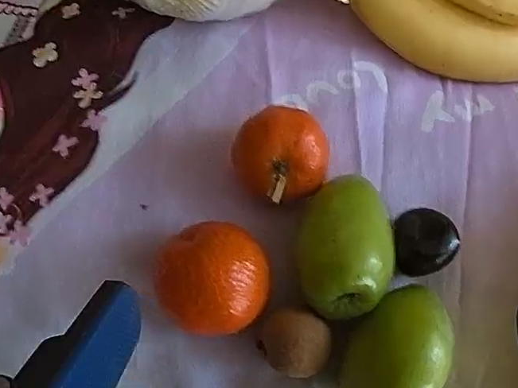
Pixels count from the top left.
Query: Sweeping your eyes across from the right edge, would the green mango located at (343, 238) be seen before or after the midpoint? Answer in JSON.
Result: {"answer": "before"}
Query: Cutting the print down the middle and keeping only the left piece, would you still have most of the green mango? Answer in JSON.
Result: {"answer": "no"}
